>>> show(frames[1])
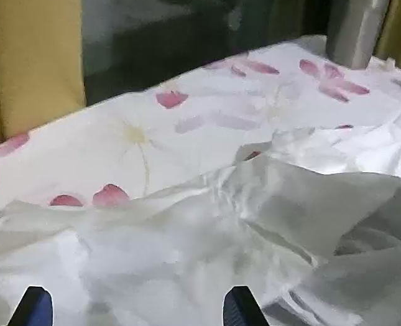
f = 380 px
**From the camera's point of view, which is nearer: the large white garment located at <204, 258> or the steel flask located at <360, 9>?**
large white garment

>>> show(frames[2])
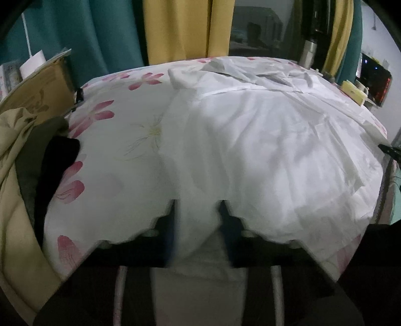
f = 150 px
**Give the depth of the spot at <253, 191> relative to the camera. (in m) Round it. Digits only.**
0.13

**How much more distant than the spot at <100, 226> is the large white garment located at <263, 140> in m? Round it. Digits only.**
0.06

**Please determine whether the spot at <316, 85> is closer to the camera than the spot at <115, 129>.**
Nope.

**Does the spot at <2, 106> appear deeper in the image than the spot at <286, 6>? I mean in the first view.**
Nope.

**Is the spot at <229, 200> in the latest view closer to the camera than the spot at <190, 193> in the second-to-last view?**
Yep.

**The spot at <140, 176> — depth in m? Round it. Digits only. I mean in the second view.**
0.14

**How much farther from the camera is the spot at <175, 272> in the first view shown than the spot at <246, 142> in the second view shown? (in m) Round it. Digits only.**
0.04

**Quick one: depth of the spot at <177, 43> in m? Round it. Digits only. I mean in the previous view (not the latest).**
0.71

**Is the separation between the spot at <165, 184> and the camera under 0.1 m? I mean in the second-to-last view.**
Nope.

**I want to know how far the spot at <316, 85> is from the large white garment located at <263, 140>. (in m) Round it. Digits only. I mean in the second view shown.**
0.40

